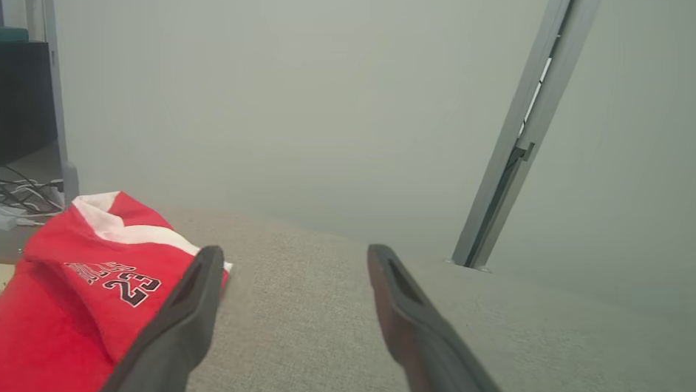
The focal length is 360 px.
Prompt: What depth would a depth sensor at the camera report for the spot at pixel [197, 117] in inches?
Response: 29.8

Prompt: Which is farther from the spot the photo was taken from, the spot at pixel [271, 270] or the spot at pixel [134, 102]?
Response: spot at pixel [134, 102]

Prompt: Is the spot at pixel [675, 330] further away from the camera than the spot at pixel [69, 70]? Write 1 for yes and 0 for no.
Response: 0

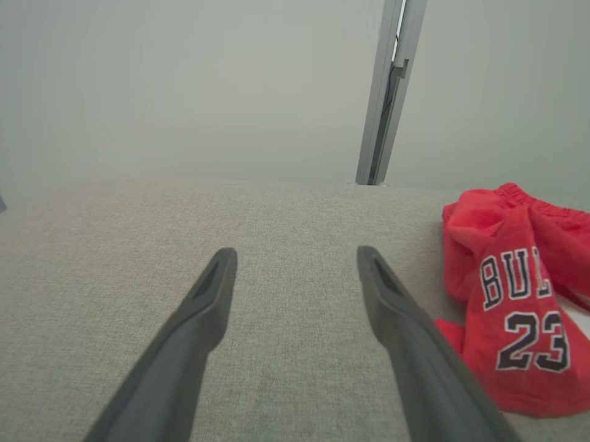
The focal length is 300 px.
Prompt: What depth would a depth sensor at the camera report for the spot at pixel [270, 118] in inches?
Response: 25.4

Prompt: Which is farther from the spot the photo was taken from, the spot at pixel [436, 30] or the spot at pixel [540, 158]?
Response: spot at pixel [540, 158]

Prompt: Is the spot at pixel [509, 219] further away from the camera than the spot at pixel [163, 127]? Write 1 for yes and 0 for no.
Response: 0

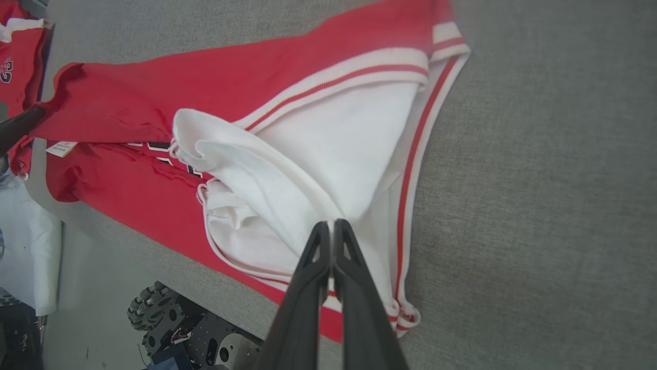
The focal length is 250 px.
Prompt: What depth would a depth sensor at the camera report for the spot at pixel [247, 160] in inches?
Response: 5.5

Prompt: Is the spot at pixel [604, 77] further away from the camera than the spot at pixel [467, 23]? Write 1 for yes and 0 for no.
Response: 0

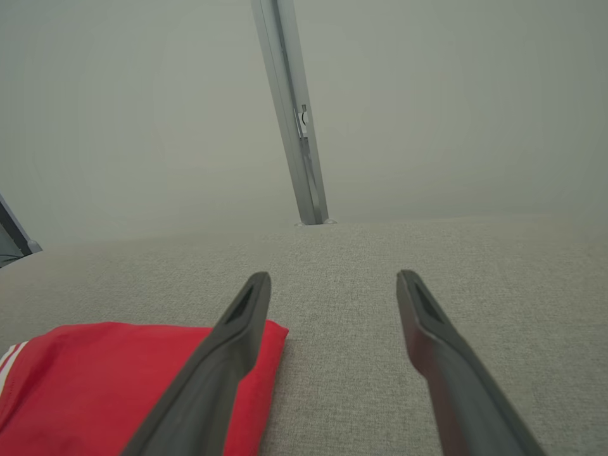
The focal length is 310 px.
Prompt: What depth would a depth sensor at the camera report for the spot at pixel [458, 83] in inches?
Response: 22.1

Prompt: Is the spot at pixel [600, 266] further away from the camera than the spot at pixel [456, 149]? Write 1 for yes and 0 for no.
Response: 0

